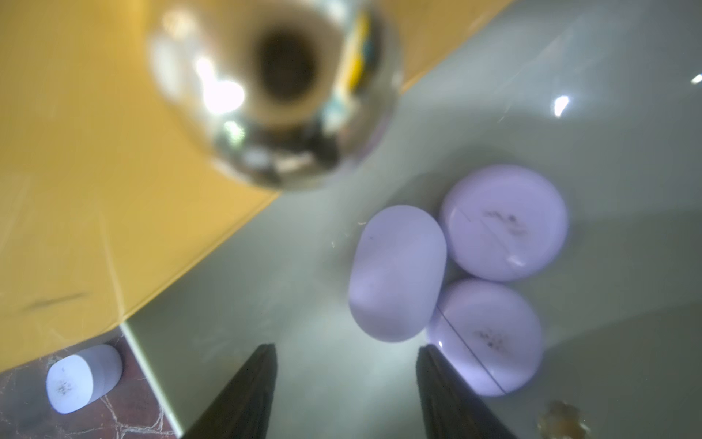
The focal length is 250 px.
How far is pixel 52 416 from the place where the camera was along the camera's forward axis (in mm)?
244

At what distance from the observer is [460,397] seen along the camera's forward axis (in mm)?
67

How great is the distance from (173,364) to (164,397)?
0.034 ft

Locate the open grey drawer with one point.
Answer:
[265,296]

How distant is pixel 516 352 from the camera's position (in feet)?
0.34

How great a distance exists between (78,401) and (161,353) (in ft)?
0.65

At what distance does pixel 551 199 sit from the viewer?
0.10 m

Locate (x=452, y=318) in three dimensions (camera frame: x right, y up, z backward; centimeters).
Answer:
(4.9, -4.3, -11.1)

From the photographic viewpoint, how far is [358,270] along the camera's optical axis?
0.12 m

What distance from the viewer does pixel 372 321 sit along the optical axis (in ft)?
0.37

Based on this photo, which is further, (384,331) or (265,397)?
(384,331)

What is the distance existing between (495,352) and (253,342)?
11.5 centimetres

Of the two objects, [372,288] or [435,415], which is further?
[372,288]

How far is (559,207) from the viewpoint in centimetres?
9.7

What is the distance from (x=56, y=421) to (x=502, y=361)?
399 millimetres

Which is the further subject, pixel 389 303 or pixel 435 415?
pixel 389 303

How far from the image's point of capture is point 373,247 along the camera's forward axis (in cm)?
11.3

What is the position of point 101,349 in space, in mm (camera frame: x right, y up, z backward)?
(-208, -107, -211)
